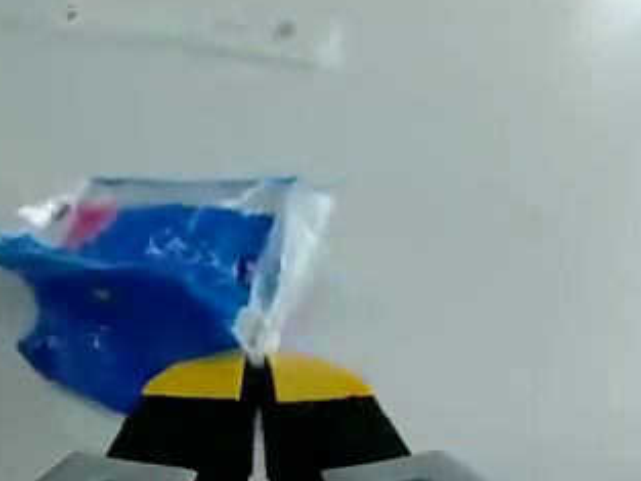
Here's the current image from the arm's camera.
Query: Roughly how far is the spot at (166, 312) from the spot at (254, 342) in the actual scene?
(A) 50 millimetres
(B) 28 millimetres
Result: B
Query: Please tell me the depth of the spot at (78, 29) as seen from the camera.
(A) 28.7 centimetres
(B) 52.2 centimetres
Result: A
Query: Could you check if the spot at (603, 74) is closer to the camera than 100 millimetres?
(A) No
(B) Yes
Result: A
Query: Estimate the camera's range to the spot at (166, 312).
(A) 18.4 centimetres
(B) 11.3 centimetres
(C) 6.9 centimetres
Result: B
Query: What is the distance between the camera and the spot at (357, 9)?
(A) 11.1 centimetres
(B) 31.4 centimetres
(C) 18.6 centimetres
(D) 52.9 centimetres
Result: B
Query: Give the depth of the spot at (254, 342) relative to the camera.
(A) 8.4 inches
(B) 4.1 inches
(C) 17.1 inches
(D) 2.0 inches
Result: B
